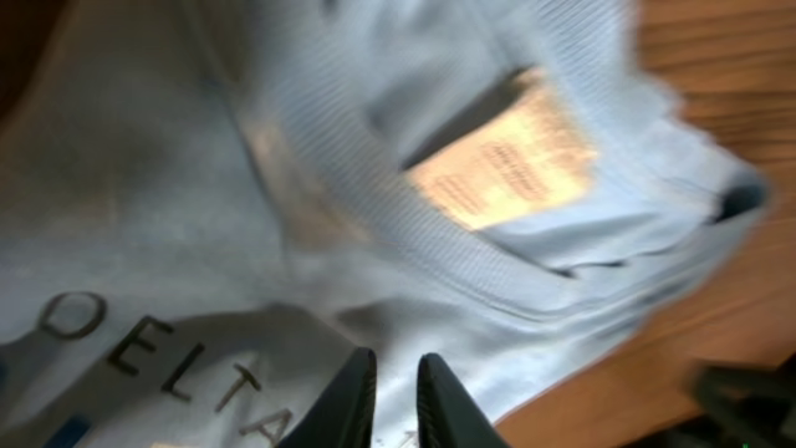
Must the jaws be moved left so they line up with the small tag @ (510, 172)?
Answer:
Nope
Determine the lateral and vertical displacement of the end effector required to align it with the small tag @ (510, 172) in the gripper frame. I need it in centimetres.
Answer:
3.8 right, 2.9 up
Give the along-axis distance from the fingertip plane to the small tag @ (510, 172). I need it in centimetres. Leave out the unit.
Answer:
5.9
